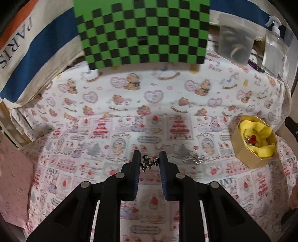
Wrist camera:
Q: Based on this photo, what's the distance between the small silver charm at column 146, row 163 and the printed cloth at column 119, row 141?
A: Approx. 11.4 centimetres.
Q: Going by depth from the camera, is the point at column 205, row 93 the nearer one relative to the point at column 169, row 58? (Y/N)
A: N.
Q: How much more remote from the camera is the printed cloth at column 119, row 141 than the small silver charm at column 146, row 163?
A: Approx. 9.8 centimetres.
